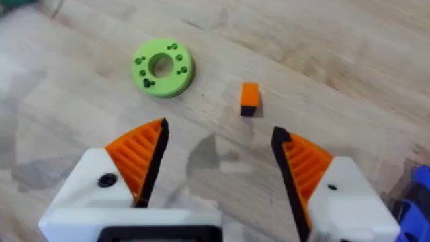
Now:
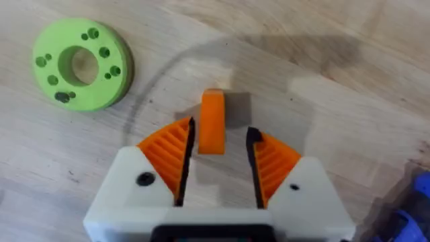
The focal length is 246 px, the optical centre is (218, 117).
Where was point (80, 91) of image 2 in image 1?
[158, 80]
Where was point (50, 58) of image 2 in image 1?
[144, 59]
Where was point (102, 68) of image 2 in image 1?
[176, 67]
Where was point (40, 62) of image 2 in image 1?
[137, 61]
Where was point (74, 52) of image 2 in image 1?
[159, 58]
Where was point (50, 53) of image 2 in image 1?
[145, 56]
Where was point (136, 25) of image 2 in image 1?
[200, 46]
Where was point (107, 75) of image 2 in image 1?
[178, 72]
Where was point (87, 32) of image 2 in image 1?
[170, 45]
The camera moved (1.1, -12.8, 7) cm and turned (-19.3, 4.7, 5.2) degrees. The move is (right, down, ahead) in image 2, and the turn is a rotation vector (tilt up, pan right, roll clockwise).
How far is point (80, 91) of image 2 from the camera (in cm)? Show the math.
In image 1: (158, 80)
Lens distortion: small
Corrected for the turn = (158, 80) rotated by (19.3, -4.7, -5.2) degrees = (120, -7)
Shift in y = -7 − 91 = -98 px
Pixels from centre = -7 − 117 = -124 px
Depth = (focal length × move down − pixels from centre × move ahead) / shift = (246 × (-12.8) − (-124) × 7) / (-98) = (-3148.8 − (-868)) / (-98) = -2280.8 / (-98) = 23.3 cm
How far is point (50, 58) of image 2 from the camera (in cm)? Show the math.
In image 1: (144, 59)
Lens distortion: small
Corrected for the turn = (144, 59) rotated by (19.3, -4.7, -5.2) degrees = (98, -34)
Shift in y = -34 − 58 = -92 px
Pixels from centre = -34 − 117 = -151 px
Depth = (focal length × move down − pixels from centre × move ahead) / shift = (246 × (-12.8) − (-151) × 7) / (-92) = (-3148.8 − (-1057)) / (-92) = -2091.8 / (-92) = 22.7 cm
